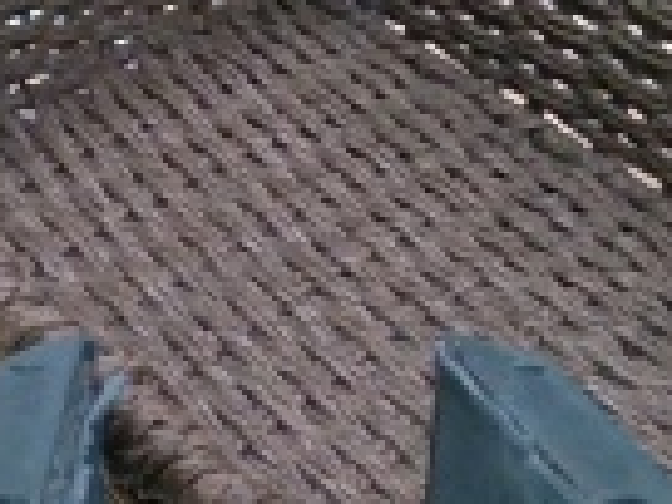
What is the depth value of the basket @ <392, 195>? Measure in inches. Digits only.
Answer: 12.7
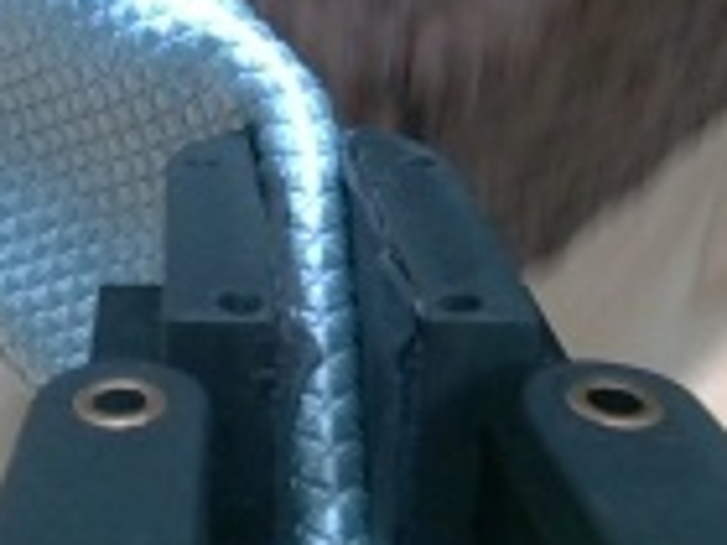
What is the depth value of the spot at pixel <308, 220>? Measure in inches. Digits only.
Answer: 3.8
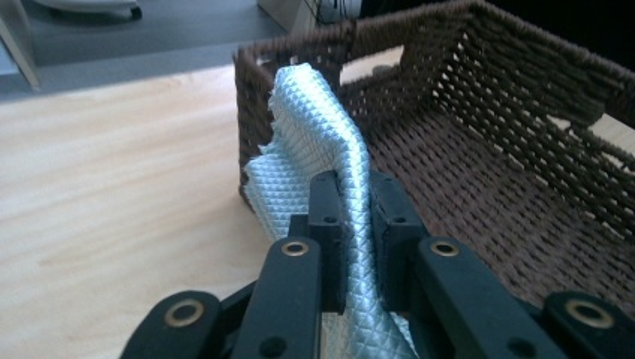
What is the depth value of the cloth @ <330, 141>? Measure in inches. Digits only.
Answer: 4.2
